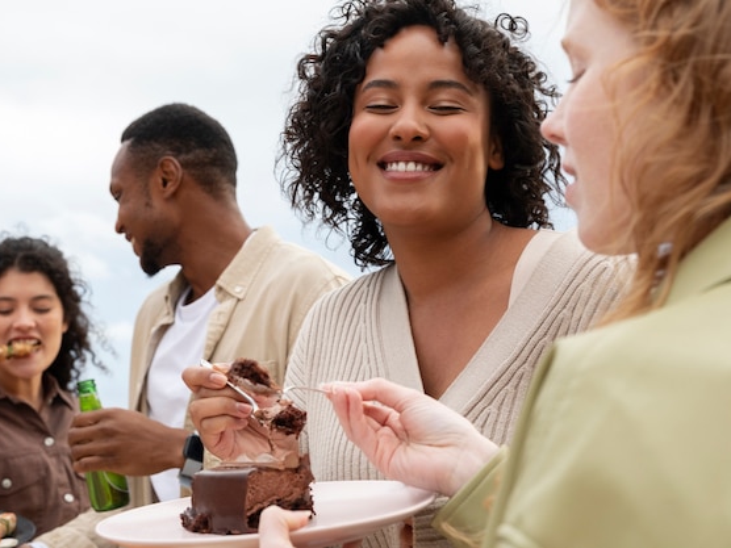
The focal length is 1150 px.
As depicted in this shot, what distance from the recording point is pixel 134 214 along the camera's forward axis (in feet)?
15.8

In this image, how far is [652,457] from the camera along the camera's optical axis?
818mm

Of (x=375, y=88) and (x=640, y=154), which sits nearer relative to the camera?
(x=640, y=154)

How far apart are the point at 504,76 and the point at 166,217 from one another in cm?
226

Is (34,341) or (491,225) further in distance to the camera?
(34,341)

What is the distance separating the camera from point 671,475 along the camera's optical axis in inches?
32.1

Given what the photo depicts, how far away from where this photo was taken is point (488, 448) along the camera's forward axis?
200 centimetres

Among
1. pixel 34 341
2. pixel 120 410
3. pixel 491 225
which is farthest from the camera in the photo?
pixel 34 341

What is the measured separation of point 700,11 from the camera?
3.37ft

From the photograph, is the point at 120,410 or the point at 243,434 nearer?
the point at 243,434

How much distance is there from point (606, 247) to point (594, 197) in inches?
2.2

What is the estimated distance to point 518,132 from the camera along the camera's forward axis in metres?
2.92

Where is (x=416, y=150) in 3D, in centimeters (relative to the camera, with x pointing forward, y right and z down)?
(274, 12, -29)

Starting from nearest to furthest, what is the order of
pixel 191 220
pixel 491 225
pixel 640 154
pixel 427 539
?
pixel 640 154
pixel 427 539
pixel 491 225
pixel 191 220

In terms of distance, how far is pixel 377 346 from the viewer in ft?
9.10

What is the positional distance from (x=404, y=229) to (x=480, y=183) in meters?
0.22

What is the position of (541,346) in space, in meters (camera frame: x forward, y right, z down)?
(2.52, 0.39, 0.16)

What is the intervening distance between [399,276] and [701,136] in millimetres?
1919

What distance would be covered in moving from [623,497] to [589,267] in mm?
1800

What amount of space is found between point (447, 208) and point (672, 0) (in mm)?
1692

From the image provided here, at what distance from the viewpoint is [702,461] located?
0.82 metres

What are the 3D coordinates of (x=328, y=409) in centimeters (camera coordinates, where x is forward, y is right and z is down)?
(274, -9, 32)

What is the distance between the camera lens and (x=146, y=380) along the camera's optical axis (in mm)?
4495
